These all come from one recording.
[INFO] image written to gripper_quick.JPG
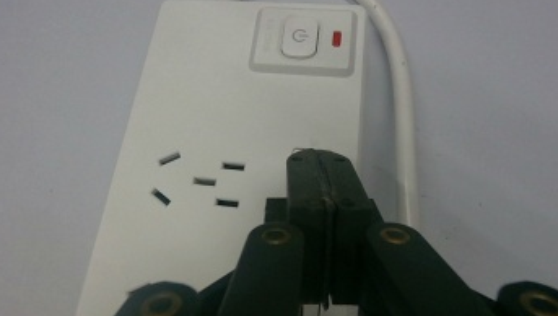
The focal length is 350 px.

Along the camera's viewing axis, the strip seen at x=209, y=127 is 12.8 centimeters out.
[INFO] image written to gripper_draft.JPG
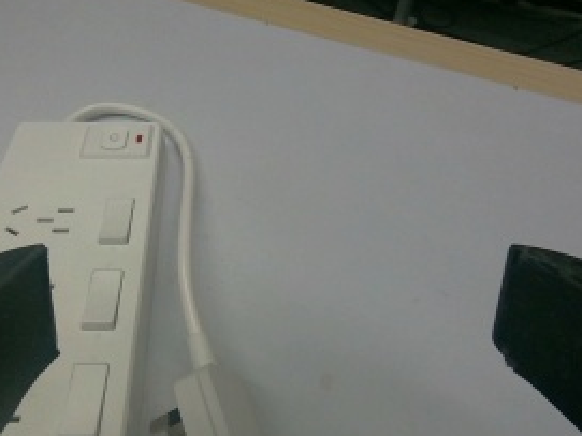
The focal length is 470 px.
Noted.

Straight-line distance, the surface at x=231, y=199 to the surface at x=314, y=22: 23.5 centimeters.
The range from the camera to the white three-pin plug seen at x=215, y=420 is 15.6 centimeters.
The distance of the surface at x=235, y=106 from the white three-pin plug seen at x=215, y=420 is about 22.6 centimeters.
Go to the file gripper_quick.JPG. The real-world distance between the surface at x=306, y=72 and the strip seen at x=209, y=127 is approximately 4.1 centimeters.
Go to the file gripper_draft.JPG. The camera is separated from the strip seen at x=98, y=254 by 20.6 centimeters.
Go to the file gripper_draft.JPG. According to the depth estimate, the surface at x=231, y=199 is 27.0 centimeters from the camera.
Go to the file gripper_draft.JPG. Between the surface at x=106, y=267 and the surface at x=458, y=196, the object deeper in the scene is the surface at x=458, y=196.
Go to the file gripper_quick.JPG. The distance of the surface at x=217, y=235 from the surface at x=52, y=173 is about 9.3 centimeters.
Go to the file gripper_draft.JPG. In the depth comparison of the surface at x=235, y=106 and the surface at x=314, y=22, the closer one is the surface at x=235, y=106.
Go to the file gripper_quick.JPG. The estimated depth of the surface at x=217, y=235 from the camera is 11.5 centimeters.
